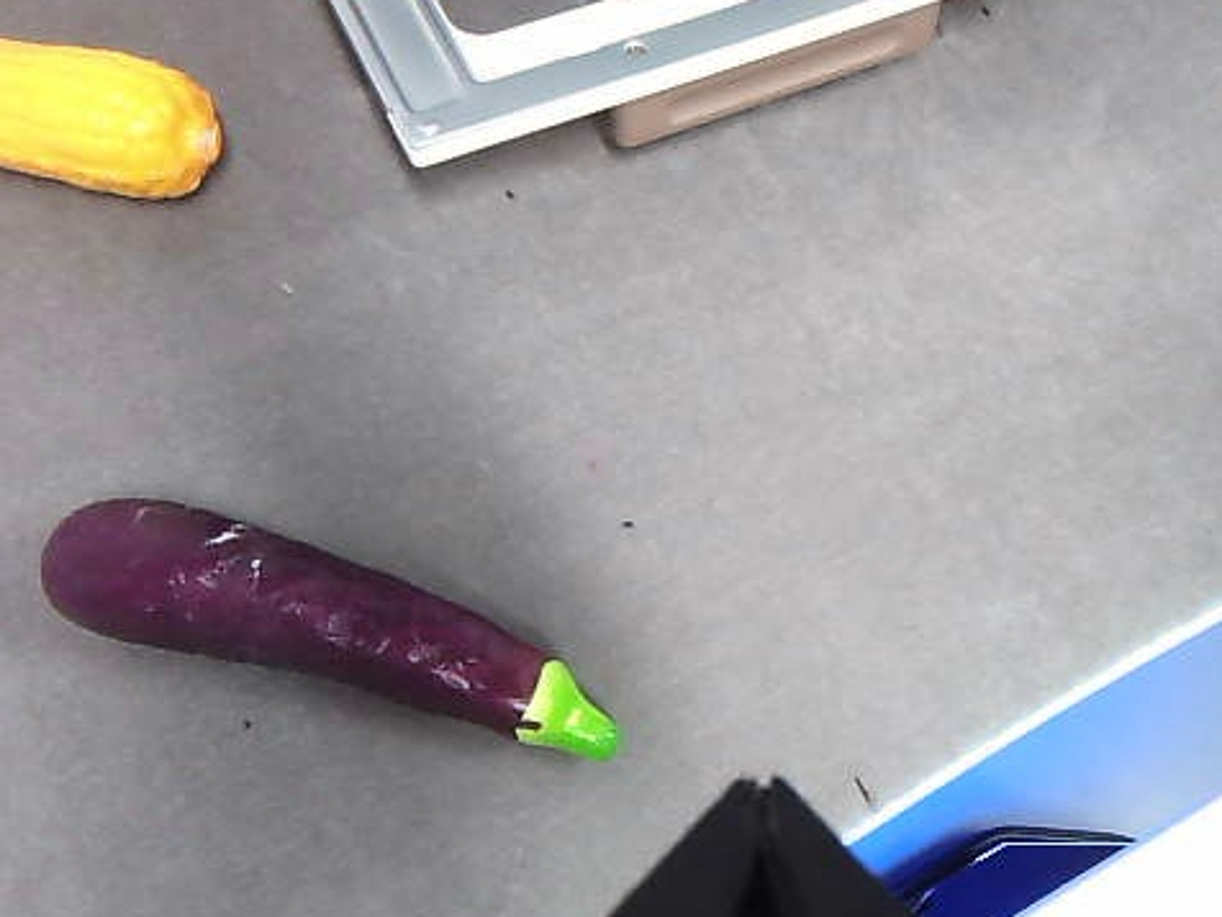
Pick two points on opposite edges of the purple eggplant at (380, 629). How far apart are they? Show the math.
Real size ≈ 15.3 cm
Edge pixels: (44, 544), (576, 680)
Size in the image = sqrt((576 - 44)^2 + (680 - 544)^2) = 549 px
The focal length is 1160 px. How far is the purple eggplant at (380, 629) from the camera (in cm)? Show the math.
Depth = focal length * real size / size in the image = 1160 * 15.3 / 549 = 32.3 cm
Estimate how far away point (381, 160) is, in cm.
42.4
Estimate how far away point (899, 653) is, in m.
0.384
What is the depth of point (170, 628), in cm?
32.2
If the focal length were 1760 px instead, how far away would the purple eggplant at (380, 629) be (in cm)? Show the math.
Depth = focal length * real size / size in the image = 1760 * 15.3 / 549 = 49.0 cm
